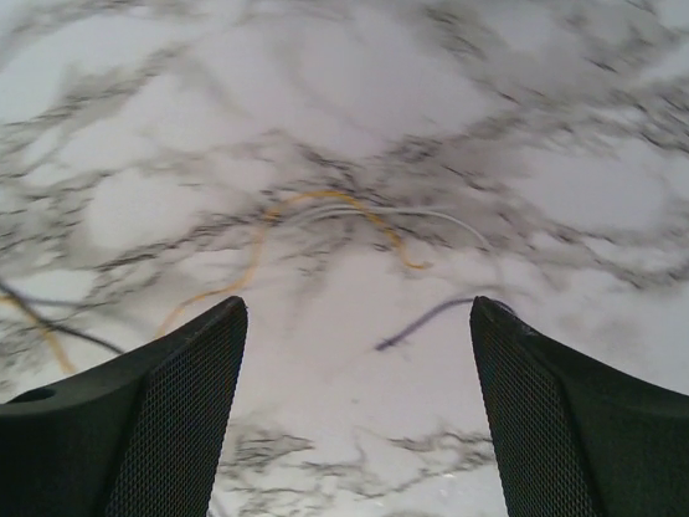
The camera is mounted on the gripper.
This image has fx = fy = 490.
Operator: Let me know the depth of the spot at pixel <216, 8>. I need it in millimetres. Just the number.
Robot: 273
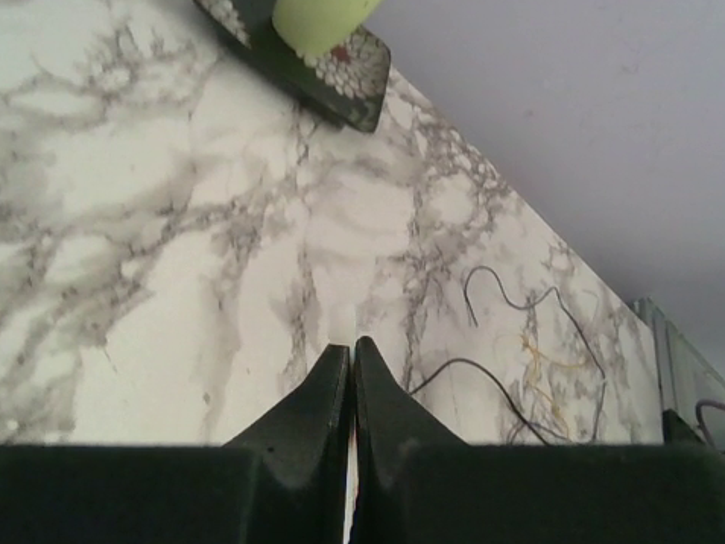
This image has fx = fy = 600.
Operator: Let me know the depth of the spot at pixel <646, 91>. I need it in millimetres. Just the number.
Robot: 717
